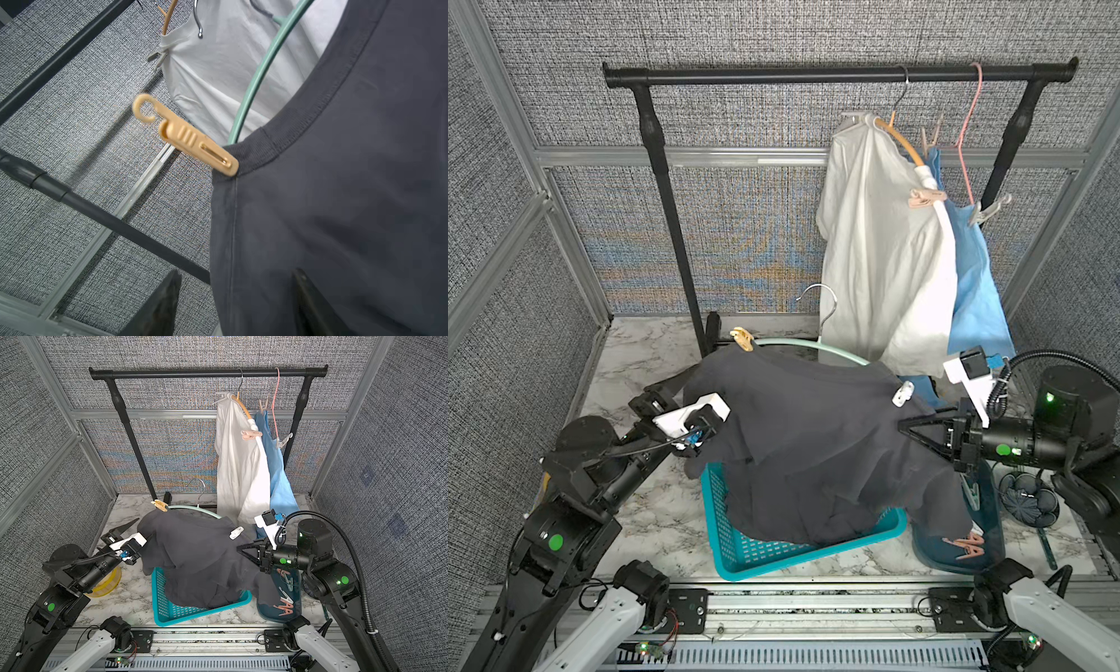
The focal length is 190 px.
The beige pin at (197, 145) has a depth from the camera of 96mm.
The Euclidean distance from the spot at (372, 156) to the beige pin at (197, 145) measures 95mm.
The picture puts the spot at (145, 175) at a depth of 598mm.
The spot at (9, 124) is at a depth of 480mm.
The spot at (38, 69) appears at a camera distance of 337mm.
